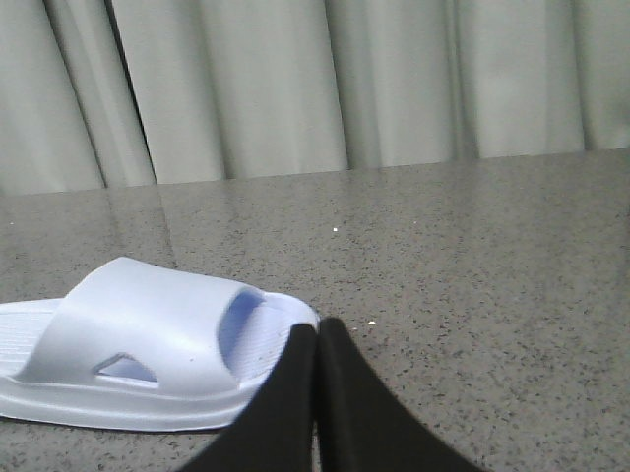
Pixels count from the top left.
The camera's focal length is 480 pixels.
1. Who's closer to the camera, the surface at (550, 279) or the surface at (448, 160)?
surface at (550, 279)
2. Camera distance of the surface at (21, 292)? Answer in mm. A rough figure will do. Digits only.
390
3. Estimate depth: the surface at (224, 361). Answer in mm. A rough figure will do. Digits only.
223
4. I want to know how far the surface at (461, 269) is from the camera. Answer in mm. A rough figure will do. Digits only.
346
